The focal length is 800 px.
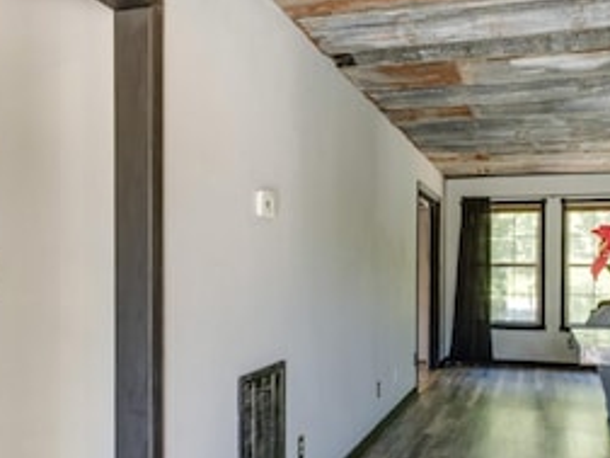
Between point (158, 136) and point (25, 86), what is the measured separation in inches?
20.4

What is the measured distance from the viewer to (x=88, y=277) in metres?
2.38

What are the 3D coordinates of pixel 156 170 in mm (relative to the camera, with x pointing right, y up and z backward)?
(-438, 169, -2306)

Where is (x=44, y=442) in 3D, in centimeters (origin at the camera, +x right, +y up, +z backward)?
(-82, -67, -243)

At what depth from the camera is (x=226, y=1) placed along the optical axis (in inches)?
114

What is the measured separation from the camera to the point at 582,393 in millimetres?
7870

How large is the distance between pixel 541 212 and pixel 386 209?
176 inches

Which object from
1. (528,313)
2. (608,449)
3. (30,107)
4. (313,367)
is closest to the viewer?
(30,107)

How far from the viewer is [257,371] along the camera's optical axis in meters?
3.12

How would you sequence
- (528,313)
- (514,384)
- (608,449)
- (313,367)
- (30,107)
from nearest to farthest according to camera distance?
(30,107) → (313,367) → (608,449) → (514,384) → (528,313)

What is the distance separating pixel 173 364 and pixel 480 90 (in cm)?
332

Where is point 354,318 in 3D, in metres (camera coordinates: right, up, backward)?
(0.28, -0.54, -4.90)

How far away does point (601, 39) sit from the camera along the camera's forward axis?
3993mm

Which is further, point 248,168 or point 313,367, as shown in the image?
point 313,367

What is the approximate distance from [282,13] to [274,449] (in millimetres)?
1852

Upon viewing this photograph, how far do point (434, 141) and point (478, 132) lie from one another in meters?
0.62

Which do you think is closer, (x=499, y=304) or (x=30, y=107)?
(x=30, y=107)

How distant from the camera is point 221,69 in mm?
2865

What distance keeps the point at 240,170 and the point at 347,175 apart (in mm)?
1818

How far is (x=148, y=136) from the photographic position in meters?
2.28

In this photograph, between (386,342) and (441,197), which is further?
(441,197)

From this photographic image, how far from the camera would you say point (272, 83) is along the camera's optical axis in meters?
3.42

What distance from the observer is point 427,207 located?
8938 mm
